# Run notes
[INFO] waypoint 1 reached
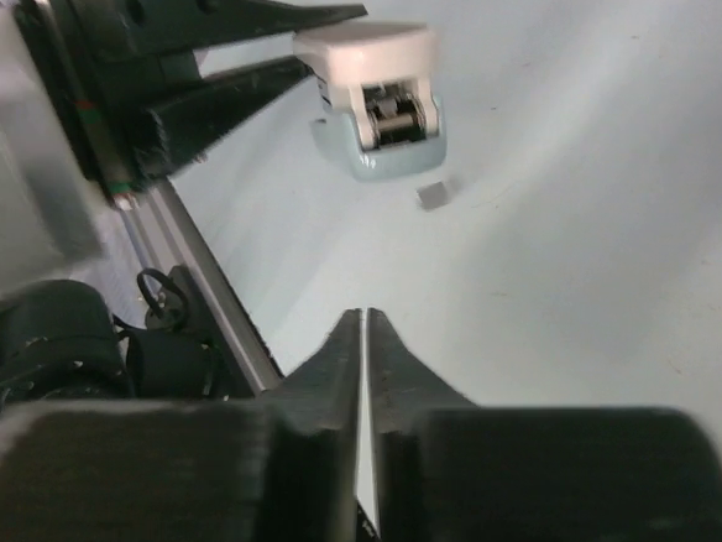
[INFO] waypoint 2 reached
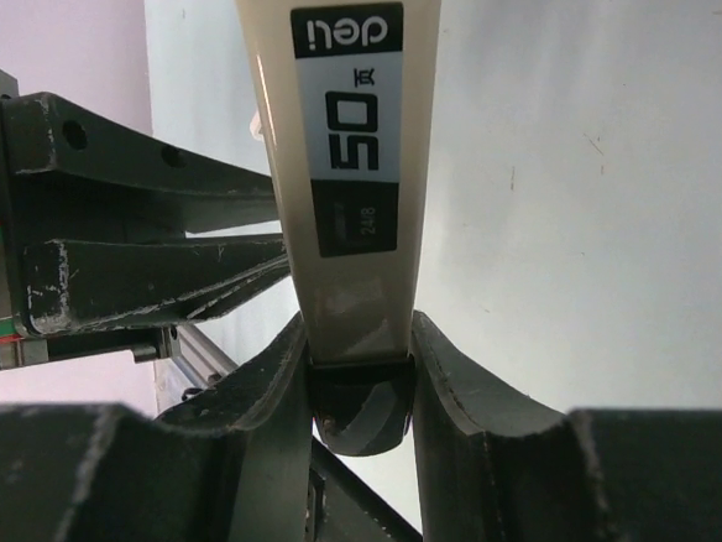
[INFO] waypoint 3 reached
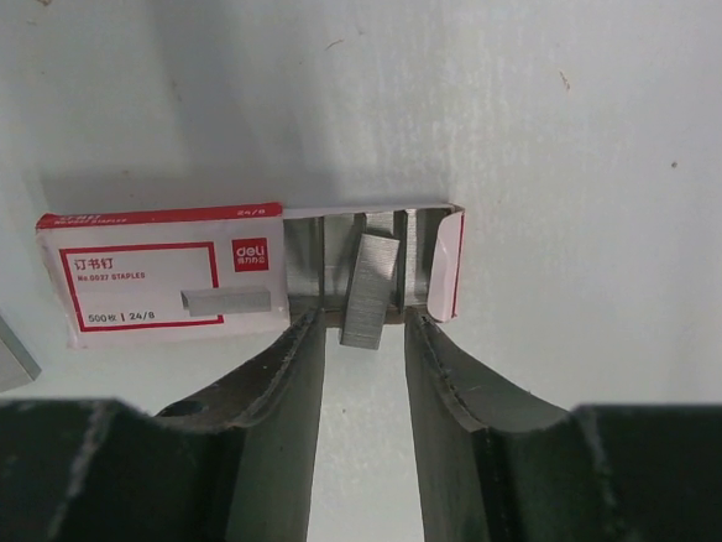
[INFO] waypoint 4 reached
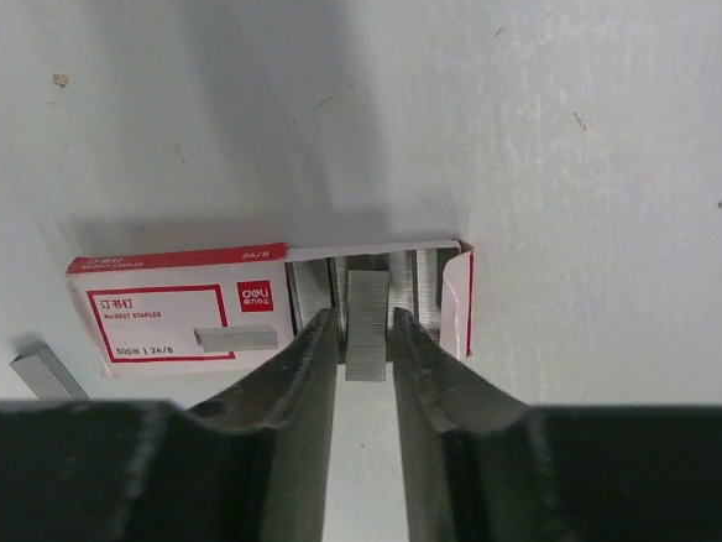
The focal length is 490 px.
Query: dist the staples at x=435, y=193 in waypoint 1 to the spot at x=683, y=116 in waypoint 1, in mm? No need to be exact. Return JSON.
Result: {"result_mm": 124}
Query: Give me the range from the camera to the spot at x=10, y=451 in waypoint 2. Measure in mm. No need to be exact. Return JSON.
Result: {"result_mm": 31}
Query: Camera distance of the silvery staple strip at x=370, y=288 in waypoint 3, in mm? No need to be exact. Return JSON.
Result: {"result_mm": 153}
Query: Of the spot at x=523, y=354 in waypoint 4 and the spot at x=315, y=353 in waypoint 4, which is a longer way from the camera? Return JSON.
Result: {"result": "spot at x=523, y=354 in waypoint 4"}
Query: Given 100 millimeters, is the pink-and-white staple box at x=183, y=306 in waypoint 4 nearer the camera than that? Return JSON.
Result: {"result": false}
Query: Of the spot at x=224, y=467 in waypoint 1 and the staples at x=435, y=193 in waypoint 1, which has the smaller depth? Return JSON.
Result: {"result": "spot at x=224, y=467 in waypoint 1"}
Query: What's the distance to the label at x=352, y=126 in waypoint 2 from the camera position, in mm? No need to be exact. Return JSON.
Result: {"result_mm": 75}
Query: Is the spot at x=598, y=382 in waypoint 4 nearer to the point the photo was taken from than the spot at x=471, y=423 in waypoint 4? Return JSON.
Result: {"result": false}
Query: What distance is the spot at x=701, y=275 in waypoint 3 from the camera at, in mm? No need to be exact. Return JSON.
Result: {"result_mm": 176}
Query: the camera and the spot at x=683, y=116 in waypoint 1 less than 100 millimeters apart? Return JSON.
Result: {"result": false}
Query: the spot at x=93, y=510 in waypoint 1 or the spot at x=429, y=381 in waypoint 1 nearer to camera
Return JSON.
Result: {"result": "spot at x=93, y=510 in waypoint 1"}
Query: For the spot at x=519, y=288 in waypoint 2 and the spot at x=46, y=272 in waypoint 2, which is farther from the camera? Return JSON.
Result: {"result": "spot at x=519, y=288 in waypoint 2"}
